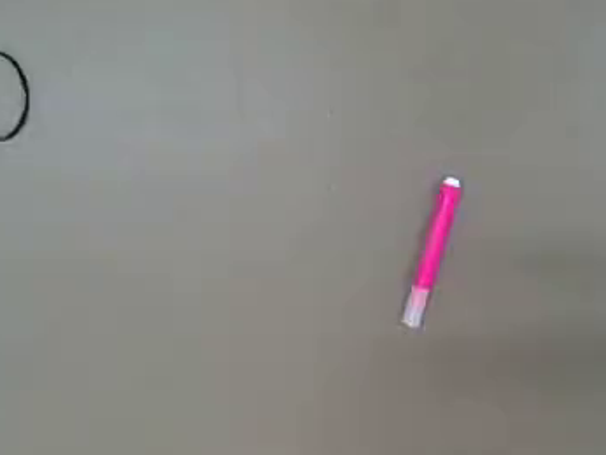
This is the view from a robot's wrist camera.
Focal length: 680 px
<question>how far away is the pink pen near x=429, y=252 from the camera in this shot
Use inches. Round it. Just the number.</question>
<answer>23</answer>
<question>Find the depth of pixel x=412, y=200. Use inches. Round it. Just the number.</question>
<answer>23</answer>
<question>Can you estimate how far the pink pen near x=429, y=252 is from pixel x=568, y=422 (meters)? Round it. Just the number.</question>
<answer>0.20</answer>
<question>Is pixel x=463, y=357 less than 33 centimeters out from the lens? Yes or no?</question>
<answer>no</answer>
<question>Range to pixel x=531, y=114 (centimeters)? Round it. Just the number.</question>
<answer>57</answer>
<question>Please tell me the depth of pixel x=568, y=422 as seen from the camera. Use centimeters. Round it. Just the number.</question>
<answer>59</answer>
